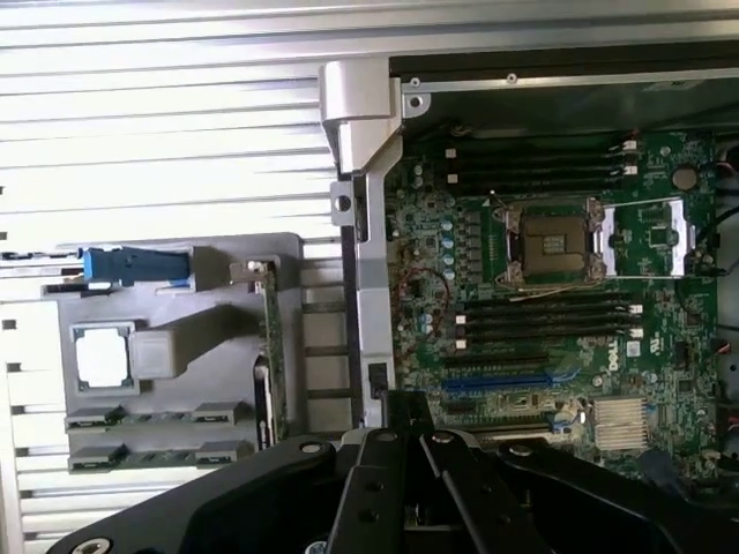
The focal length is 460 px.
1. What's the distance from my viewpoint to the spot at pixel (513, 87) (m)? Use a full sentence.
The spot at pixel (513, 87) has a depth from the camera of 0.23 m.
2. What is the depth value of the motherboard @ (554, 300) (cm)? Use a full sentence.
From the lens, the motherboard @ (554, 300) is about 39 cm away.
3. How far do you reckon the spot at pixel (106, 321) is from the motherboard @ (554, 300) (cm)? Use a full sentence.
Taking depth into account, the spot at pixel (106, 321) and the motherboard @ (554, 300) are 39 cm apart.
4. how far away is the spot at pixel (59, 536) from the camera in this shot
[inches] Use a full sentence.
The spot at pixel (59, 536) appears at a camera distance of 17 in.
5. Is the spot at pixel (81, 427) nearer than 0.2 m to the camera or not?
no
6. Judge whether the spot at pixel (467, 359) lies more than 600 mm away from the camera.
no
